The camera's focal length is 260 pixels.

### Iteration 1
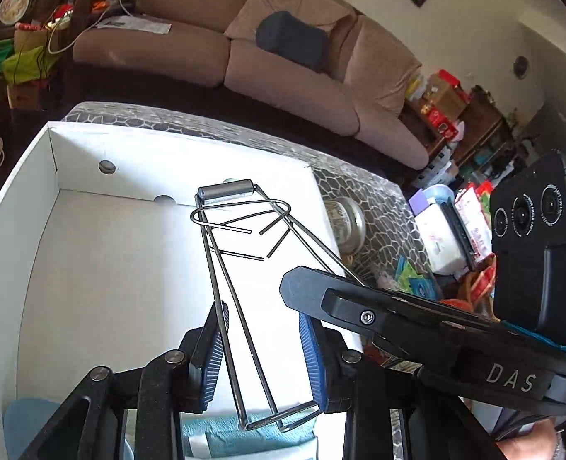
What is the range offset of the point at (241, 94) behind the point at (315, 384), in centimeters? Approximately 77.0 cm.

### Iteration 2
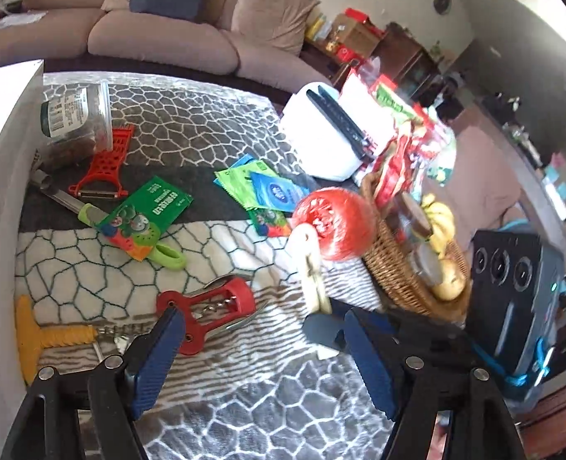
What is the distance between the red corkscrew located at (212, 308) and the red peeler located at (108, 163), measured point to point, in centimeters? Approximately 21.1 cm.
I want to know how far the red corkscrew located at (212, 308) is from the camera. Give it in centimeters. It's roughly 21.7 cm from the lens.
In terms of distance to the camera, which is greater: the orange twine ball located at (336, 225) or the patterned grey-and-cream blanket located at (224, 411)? The orange twine ball is further.
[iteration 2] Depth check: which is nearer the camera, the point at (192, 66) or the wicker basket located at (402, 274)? The wicker basket located at (402, 274) is closest.
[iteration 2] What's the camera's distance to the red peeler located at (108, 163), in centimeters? 24.6 cm, roughly.
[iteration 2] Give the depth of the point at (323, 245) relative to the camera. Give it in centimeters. Maybe 30.4 cm.
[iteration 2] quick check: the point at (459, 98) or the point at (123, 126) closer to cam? It's the point at (123, 126).
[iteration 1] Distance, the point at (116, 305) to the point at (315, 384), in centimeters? Close to 21.9 cm.
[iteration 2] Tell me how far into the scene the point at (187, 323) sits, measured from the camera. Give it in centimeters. 19.2 cm.
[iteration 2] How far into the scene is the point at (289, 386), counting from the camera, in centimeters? The camera is 21.9 cm from the point at (289, 386).
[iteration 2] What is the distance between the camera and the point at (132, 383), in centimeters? That's 5.9 cm.
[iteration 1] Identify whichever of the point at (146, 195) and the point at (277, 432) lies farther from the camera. It would be the point at (146, 195).
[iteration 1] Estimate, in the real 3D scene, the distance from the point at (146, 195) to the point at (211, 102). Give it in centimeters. 71.2 cm or so.
